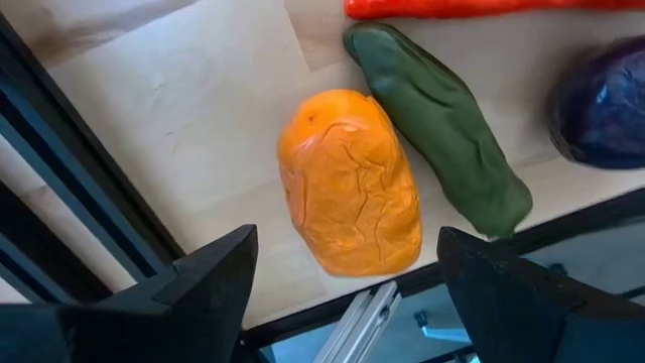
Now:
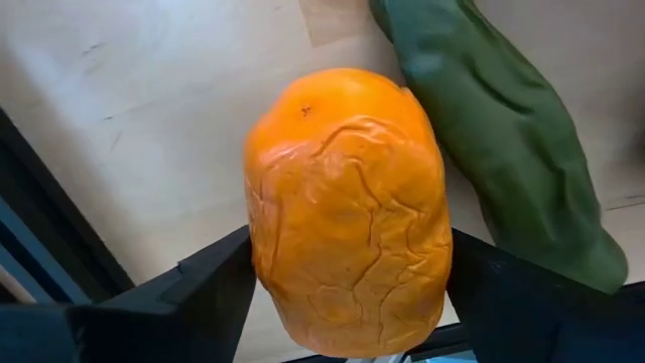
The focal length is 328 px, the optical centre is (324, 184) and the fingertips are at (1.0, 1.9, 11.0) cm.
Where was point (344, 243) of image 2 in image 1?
[345, 192]
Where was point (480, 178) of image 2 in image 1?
[427, 152]
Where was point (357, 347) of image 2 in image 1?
[366, 264]
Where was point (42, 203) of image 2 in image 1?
[128, 198]
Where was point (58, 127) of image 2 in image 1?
[134, 143]
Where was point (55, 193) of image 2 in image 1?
[132, 191]
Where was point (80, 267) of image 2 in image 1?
[156, 242]
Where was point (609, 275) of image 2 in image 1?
[518, 207]
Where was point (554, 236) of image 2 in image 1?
[478, 184]
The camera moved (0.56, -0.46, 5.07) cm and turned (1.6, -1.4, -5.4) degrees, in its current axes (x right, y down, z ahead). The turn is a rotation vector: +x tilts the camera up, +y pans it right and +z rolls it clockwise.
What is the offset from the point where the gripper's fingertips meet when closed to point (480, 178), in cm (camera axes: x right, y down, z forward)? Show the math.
In image 1: (427, 152)
Lens distortion: small
With the camera's turn undone = (427, 152) rotated by (-1.6, 1.4, 5.4) degrees = (438, 171)
Parallax in x = 438 − 480 = -42 px
Pixels from centre = 438 − 324 = 114 px
Depth = (focal length × move right − pixels from centre × move ahead) ÷ parallax = (328 × 0.56 − 114 × 5.07) ÷ (-42) = (183.68 − 577.98) ÷ (-42) = -394.3 ÷ (-42) = 9.4 cm
Right of the camera = (x − centre x) × depth ÷ focal length = (480 − 324) × 9.4 ÷ 328 = 4.5 cm
Down from the camera = (y − centre y) × depth ÷ focal length = (178 − 184) × 9.4 ÷ 328 = -0.2 cm
From the fingertips = (right, down, depth) − fingertips = (4.5, -0.2, 9.4) − (1.0, 1.9, 11.0) = (3.5, -2.1, -1.6) cm
Would the fingertips close on that exact spot? no
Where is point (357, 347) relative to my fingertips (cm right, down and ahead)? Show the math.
In image 1: (366, 264)
Lens distortion: small
With the camera's turn undone = (366, 264) rotated by (-1.6, 1.4, 5.4) degrees = (366, 278)
Parallax in y = 278 − 347 = -69 px
Pixels from centre = 278 − 184 = 94 px
Depth = (focal length × move down − pixels from centre × move ahead) ÷ parallax = (328 × (-0.46) − 94 × 5.07) ÷ (-69) = (-150.88 − 476.58) ÷ (-69) = -627.46 ÷ (-69) = 9.1 cm
Right of the camera = (x − centre x) × depth ÷ focal length = (357 − 324) × 9.1 ÷ 328 = 0.9 cm
Down from the camera = (y − centre y) × depth ÷ focal length = (347 − 184) × 9.1 ÷ 328 = 4.5 cm
From the fingertips = (right, down, depth) − fingertips = (0.9, 4.5, 9.1) − (1.0, 1.9, 11.0) = (-0.1, 2.6, -1.9) cm
Would the fingertips close on that exact spot? no
